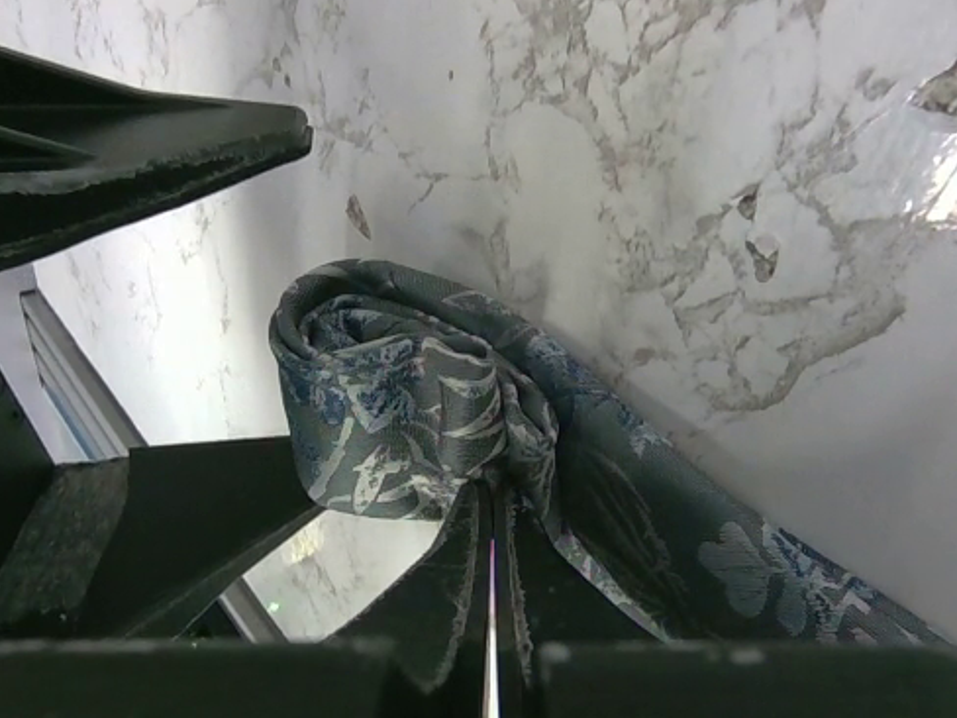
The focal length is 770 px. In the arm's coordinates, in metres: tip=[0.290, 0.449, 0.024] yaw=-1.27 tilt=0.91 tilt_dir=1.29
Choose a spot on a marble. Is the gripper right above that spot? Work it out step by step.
Marble: pixel (805, 171)
Where the gripper would land: (543, 477)
Gap right in the image ≈ 0.048 m
Gap up in the image ≈ 0.066 m
Image right, in the arm's axes = (cos(yaw), sin(yaw)) = (cos(-1.27), sin(-1.27)) = (0.296, -0.955)
Image up, in the arm's axes = (-sin(yaw), cos(yaw)) = (0.955, 0.296)
Move = gap right · image right + gap up · image up = 0.048 · (0.296, -0.955) + 0.066 · (0.955, 0.296) = (0.077, -0.026) m
Target = tip + move = (0.290, 0.449) + (0.077, -0.026) = (0.367, 0.423) m
Distance to move = √(0.077² + (-0.026)²) = 0.081 m
Lined up (within 0.02 m)? 0.081 ≥ 0.02, so no
